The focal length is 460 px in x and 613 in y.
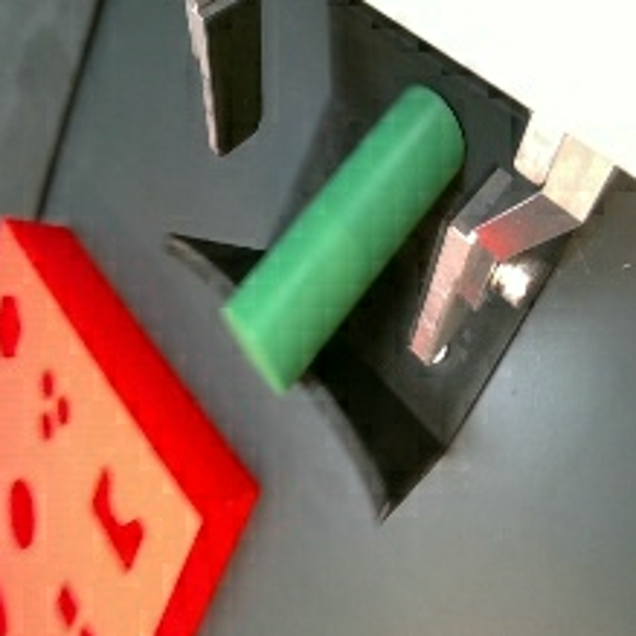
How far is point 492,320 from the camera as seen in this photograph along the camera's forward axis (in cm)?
19.2

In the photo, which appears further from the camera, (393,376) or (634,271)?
(393,376)

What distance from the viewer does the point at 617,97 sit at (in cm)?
6.2

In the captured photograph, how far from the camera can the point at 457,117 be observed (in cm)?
17.8

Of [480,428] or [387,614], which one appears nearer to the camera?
[480,428]

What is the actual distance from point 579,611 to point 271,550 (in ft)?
0.48

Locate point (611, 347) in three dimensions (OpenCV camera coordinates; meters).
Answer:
(0.111, 0.008, 0.178)

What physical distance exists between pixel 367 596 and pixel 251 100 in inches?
7.17

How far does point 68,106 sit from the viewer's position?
1.121 ft

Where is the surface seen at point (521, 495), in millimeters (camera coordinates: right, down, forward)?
(84, 55, 193)

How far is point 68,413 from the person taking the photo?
27.8 cm

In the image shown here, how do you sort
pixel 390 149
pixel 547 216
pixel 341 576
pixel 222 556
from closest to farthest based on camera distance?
pixel 547 216 < pixel 390 149 < pixel 341 576 < pixel 222 556

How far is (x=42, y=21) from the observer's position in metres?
0.32

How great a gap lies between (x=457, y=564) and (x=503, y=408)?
0.06 meters

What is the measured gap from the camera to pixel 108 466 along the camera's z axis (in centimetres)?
24.8

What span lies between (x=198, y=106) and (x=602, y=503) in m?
0.26

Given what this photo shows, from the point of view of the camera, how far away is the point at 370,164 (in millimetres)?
168

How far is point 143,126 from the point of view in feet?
1.00

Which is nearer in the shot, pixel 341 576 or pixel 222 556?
pixel 341 576

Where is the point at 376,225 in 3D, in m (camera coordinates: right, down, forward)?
(0.021, -0.025, 0.164)

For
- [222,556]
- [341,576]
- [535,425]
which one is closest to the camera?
[535,425]

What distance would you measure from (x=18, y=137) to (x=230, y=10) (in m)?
0.29

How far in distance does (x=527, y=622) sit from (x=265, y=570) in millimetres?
134
